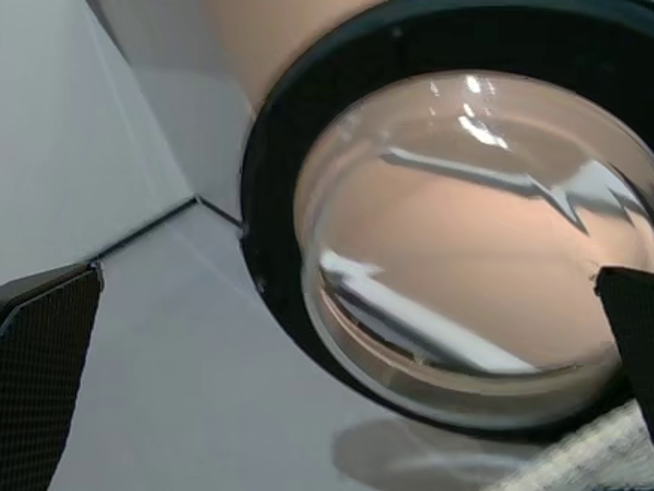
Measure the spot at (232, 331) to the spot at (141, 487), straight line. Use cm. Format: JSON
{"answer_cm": 37.0}
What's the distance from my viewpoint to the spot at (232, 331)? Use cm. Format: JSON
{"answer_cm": 123.9}
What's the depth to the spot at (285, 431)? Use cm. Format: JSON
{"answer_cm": 96.9}
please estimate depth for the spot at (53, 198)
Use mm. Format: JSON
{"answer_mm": 1642}
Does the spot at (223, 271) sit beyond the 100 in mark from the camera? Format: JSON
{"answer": false}
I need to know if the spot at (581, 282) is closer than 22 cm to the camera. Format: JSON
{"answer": false}
